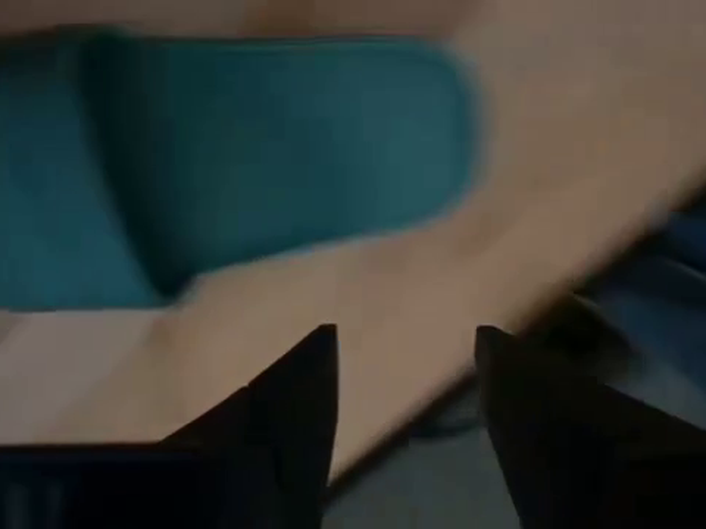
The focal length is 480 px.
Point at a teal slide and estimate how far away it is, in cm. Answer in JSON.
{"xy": [118, 160], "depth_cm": 15.8}
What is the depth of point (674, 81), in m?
0.224
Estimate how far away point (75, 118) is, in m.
0.139
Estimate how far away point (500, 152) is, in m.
0.222
